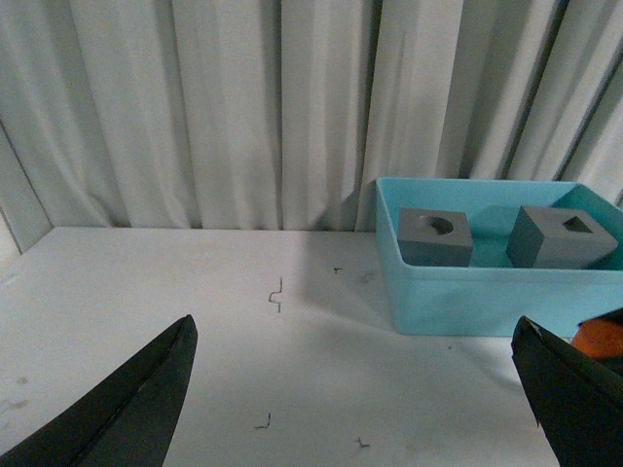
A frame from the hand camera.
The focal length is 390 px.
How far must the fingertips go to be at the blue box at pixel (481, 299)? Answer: Approximately 36.3 cm.
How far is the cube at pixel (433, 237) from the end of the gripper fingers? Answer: Approximately 39.4 cm.
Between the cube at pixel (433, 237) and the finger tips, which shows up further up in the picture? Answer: The cube at pixel (433, 237).
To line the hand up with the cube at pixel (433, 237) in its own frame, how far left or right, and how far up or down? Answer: Right 14.0 cm / down 16.4 cm.
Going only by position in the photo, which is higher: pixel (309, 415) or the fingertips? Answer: The fingertips.
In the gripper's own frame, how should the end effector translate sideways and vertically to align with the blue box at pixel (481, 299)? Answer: Right 17.5 cm / down 19.5 cm.
